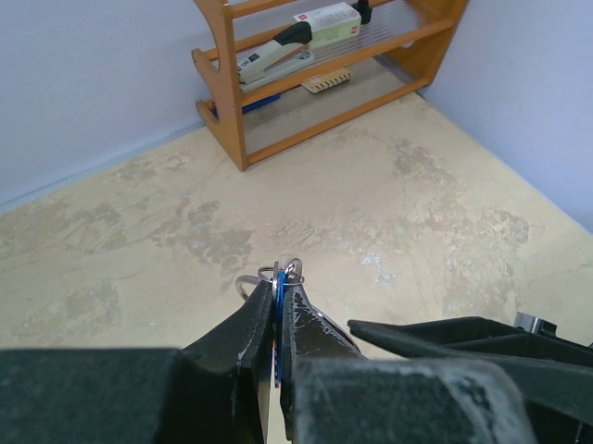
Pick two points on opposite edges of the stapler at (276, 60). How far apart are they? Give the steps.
Actual size ≈ 5.6 cm
Edge pixels: (268, 42), (284, 76)
Size in pixels = √((284 - 268)² + (76 - 42)²) = 38 px
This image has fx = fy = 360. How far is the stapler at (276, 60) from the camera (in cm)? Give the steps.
Distance = focal length · actual size / size in pixels = 360 · 5.6 / 38 = 53.1 cm
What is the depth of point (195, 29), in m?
0.62
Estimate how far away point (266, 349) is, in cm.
9.0
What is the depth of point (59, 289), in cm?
54.5
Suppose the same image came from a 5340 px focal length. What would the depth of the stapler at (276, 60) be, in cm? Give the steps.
Distance = focal length · actual size / size in pixels = 5340 · 5.6 / 38 = 786.9 cm
